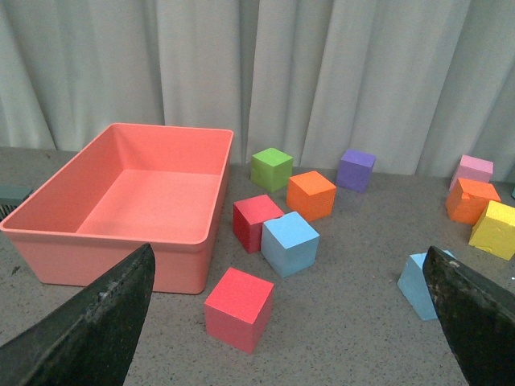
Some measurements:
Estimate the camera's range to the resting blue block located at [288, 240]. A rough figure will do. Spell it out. Four hundred twenty-eight millimetres.
